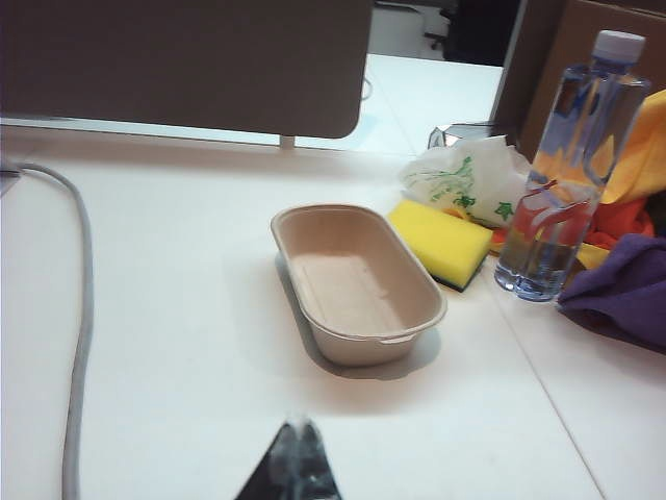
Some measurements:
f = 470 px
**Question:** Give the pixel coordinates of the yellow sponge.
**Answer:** (442, 243)

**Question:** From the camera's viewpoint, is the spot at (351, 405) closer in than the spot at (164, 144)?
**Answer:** Yes.

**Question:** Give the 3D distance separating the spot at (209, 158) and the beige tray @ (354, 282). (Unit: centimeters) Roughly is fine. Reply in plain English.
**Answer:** approx 32 cm

